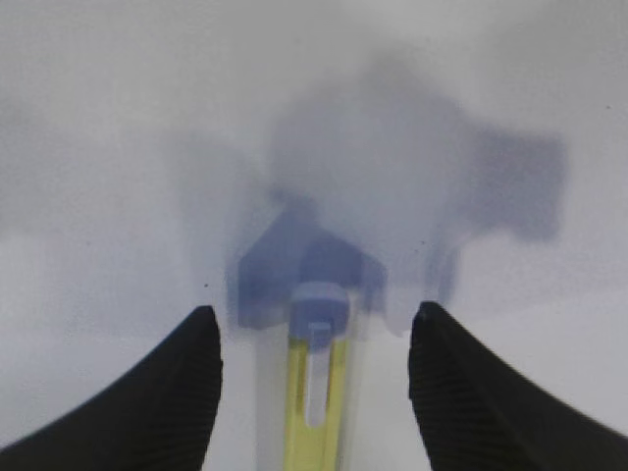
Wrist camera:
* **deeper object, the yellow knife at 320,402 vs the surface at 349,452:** surface at 349,452
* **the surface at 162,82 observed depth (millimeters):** 110
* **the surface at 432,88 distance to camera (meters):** 0.110
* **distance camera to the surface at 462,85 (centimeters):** 11.0
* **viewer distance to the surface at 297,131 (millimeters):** 114
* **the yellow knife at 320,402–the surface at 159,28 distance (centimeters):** 9.8
